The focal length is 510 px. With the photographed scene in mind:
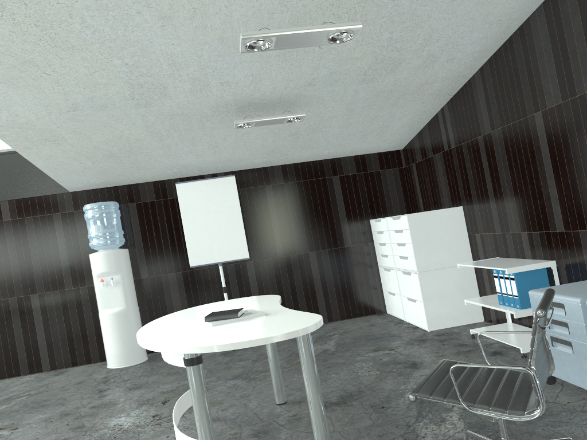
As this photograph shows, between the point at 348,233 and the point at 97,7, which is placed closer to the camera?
the point at 97,7

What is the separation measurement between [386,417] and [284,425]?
629mm

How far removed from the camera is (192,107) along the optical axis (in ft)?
13.7

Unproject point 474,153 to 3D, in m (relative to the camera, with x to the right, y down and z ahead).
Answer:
(1.67, -0.61, 4.67)

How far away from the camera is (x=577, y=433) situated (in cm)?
248

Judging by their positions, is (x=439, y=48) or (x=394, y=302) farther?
(x=394, y=302)

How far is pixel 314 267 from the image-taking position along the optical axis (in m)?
6.18

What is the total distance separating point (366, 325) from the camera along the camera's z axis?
18.7 feet

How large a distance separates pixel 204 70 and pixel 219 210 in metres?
2.26

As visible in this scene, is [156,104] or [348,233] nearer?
[156,104]

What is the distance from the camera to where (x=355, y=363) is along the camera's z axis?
14.0ft

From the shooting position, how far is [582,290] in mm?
2942

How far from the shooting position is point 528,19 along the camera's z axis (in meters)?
3.66

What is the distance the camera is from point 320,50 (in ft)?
11.9

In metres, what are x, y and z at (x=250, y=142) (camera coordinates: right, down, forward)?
(-0.44, -0.80, 5.24)

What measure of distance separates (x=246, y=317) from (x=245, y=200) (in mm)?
3506

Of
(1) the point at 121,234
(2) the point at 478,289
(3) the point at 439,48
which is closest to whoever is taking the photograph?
(3) the point at 439,48

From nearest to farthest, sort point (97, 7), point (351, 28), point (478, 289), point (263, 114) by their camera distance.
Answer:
point (351, 28) → point (97, 7) → point (263, 114) → point (478, 289)

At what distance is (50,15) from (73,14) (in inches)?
4.7

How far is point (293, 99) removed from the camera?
4.37 meters

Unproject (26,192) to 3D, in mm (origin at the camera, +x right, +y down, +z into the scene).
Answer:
(-3043, -316, 5784)

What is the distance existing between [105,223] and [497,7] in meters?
4.22

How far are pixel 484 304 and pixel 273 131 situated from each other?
98.9 inches
